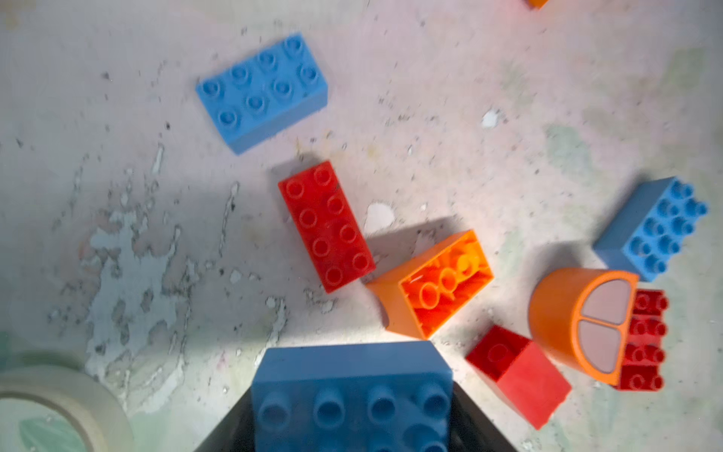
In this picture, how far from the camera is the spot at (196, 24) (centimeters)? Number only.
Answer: 14.8
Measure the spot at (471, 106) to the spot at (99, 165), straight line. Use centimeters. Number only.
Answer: 22.7
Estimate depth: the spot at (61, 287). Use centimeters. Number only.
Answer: 13.7
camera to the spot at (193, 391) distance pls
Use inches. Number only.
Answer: 5.8
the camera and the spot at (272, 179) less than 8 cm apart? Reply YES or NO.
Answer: NO
